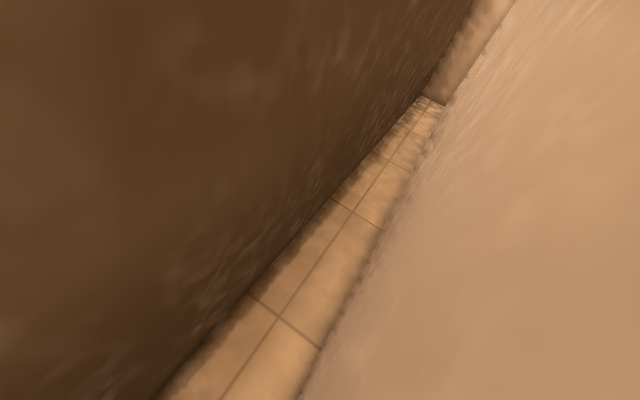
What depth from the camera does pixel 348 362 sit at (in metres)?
0.24

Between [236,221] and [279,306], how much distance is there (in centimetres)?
28.5

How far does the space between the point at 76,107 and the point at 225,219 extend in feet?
0.52

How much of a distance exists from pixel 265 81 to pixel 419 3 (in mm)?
404

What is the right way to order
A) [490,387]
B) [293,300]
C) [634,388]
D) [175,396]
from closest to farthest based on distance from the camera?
[634,388] < [490,387] < [175,396] < [293,300]

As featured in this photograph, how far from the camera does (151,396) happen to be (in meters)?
0.34

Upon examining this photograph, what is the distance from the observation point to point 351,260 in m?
0.59

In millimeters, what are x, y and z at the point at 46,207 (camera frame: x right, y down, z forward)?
(-116, 3, 101)

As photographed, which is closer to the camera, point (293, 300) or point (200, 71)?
point (200, 71)

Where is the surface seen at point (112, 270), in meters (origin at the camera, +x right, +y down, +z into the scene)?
(-0.131, 0.045, 0.151)

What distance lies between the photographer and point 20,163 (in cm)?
8.7

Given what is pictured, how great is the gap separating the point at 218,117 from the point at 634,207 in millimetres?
191

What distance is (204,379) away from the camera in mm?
375

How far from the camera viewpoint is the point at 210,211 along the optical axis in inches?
8.23

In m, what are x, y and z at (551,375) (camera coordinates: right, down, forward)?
(0.064, 0.049, 0.066)

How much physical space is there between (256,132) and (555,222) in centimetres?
19.6

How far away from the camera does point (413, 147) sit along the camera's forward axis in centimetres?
109.2

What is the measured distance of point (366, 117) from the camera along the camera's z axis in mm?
547

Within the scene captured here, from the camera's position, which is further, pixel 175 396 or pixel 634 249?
pixel 175 396

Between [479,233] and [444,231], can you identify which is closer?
[479,233]

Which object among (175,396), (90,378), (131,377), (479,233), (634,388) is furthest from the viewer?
(175,396)

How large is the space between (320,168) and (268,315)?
0.30 meters

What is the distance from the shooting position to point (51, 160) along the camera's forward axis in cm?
9.4
